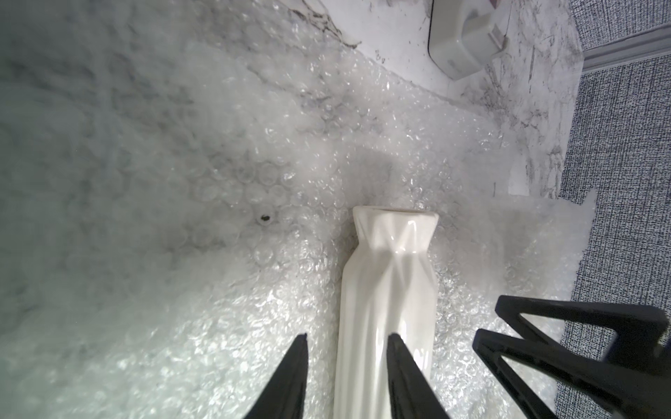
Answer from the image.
At what distance from the camera does the wrap near (x=217, y=289) appear? A rough figure will do. Use a full sentence. From the viewpoint of this photo, the wrap near (x=217, y=289) is 5 inches away.
At what distance from the camera does the grey tape dispenser near (x=469, y=40) appear? A rough figure will do. Use a full sentence. From the viewpoint of this photo, the grey tape dispenser near (x=469, y=40) is 7 inches away.
At what distance from the camera does the vase near (x=391, y=275) appear? A rough figure will do. Use a full sentence. From the viewpoint of this photo, the vase near (x=391, y=275) is 5 inches away.
